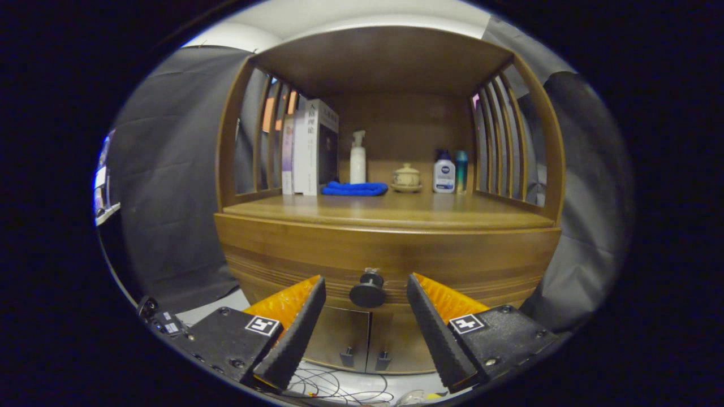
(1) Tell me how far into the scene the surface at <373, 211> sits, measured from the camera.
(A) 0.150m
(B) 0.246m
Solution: (B) 0.246m
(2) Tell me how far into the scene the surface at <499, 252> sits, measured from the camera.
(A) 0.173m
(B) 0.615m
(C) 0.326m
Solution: (A) 0.173m
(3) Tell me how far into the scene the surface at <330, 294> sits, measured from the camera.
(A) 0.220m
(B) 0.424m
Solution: (A) 0.220m
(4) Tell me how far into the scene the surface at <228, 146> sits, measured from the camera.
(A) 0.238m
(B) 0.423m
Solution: (A) 0.238m
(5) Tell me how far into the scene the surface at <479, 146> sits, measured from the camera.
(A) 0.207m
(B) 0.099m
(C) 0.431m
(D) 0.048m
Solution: (C) 0.431m
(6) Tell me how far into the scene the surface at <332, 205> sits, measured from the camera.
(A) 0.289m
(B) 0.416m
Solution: (A) 0.289m
